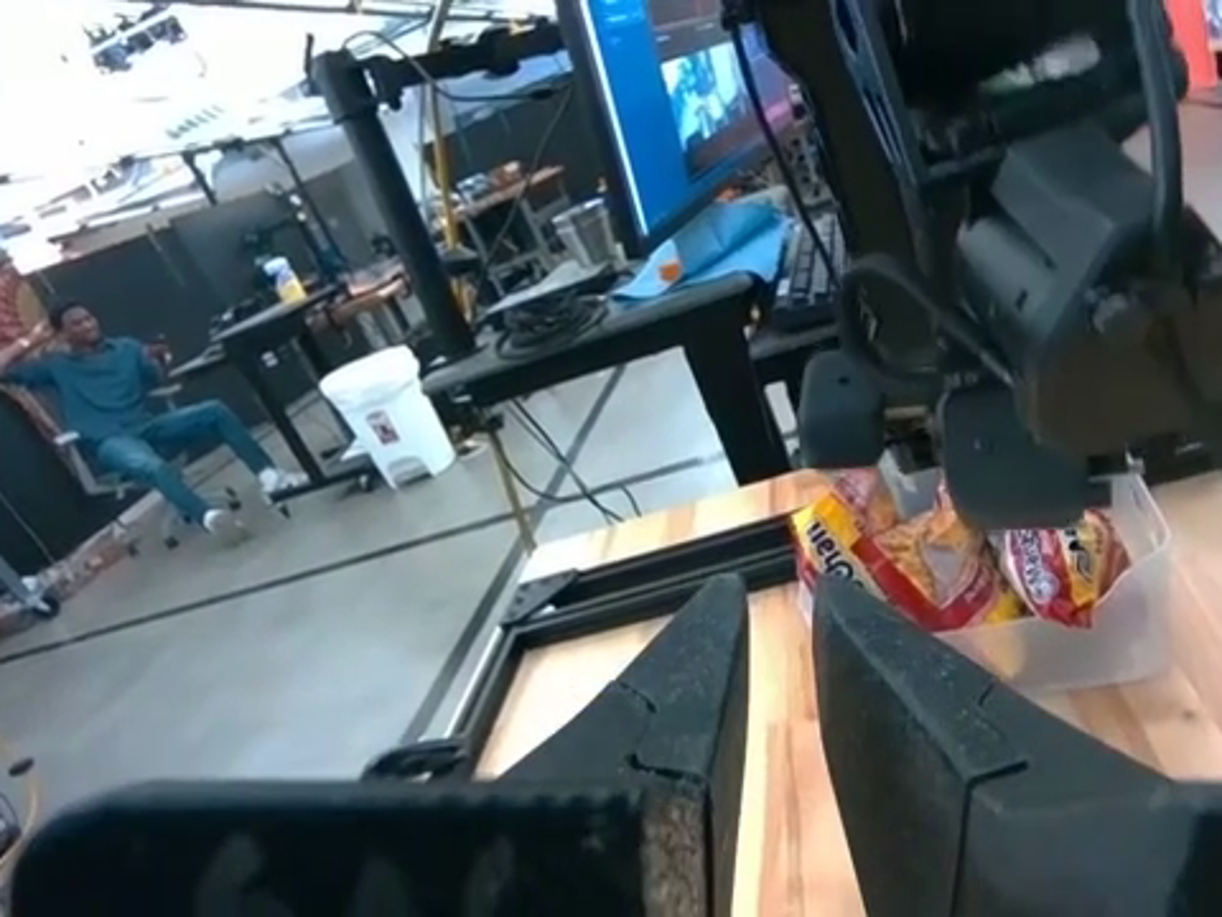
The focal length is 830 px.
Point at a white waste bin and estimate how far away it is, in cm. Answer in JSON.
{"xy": [372, 390], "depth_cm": 378.0}
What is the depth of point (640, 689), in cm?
7.2
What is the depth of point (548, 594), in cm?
70.5
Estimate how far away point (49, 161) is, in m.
4.511
